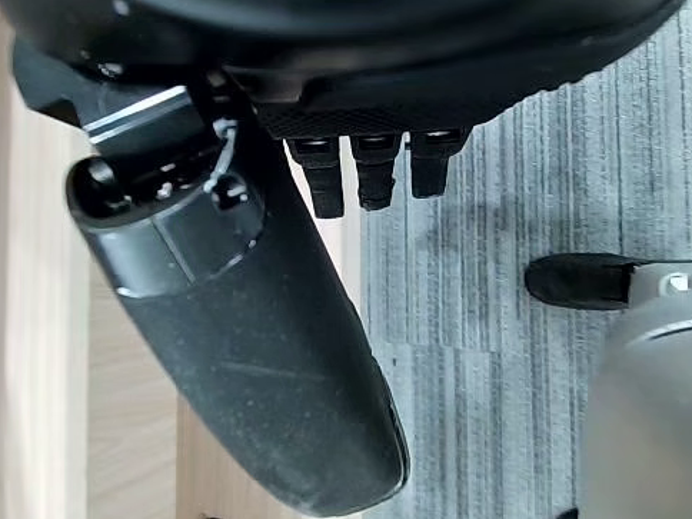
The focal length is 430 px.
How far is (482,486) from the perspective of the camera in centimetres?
62.7

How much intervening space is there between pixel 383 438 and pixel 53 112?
0.09 metres

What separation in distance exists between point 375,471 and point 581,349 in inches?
21.94

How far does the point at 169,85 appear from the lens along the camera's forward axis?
5.6cm

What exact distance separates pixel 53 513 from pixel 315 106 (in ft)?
1.29

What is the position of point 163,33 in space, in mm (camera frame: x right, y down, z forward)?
(-20, -25, 47)

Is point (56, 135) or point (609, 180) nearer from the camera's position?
point (56, 135)

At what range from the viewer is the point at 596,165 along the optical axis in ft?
1.82

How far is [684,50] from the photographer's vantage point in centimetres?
52.1

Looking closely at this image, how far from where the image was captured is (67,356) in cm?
31.4

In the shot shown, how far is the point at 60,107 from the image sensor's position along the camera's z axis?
62 mm

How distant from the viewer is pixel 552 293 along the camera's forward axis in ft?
1.83

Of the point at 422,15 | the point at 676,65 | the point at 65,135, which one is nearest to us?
the point at 422,15

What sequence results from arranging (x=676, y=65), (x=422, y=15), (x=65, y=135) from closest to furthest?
(x=422, y=15), (x=65, y=135), (x=676, y=65)

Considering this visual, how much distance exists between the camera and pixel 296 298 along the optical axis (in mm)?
74

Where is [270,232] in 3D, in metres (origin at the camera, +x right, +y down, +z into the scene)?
(-0.012, -0.004, 0.068)

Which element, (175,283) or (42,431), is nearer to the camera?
(175,283)

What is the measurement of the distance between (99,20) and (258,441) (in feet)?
0.23

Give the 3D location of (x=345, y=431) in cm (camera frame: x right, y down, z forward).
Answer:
(0.0, 3.4, 8.7)

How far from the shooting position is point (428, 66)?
0.06m

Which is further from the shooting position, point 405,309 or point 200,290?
point 405,309

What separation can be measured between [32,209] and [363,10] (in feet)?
1.25

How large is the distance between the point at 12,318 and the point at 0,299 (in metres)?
0.02
